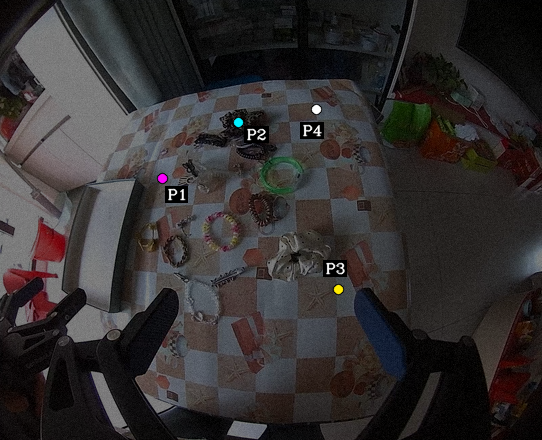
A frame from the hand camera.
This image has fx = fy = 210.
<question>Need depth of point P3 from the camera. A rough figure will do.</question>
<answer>303 mm.</answer>
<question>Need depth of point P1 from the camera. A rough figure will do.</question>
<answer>412 mm.</answer>
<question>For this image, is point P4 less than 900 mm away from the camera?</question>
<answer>Yes.</answer>
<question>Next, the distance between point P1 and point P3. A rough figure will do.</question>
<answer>415 mm.</answer>
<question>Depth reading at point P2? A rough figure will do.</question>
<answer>393 mm.</answer>
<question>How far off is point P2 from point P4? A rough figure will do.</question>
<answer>185 mm.</answer>
